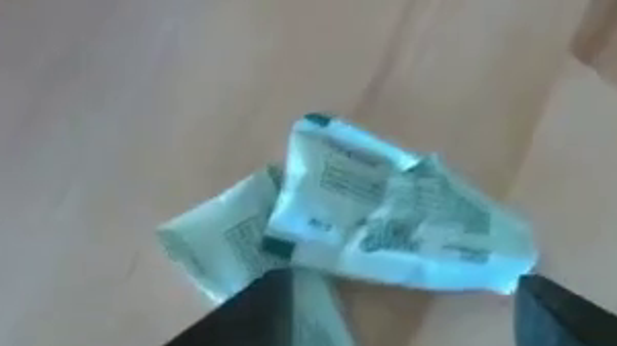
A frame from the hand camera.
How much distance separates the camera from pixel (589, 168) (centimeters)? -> approximately 16.8 centimeters
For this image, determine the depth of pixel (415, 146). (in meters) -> approximately 0.154 meters
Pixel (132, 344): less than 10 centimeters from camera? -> no
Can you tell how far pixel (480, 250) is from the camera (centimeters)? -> approximately 14.7 centimeters
